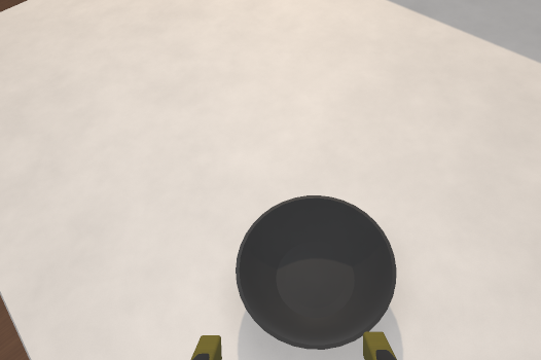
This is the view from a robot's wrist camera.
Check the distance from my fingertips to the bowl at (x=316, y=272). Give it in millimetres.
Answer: 193 mm
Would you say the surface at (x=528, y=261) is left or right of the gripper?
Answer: right
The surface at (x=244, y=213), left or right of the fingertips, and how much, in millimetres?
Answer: 46 mm left
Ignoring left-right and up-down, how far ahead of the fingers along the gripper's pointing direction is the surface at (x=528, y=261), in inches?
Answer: 7.2 in
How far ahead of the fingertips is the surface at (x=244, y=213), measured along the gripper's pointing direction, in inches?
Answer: 9.3 in
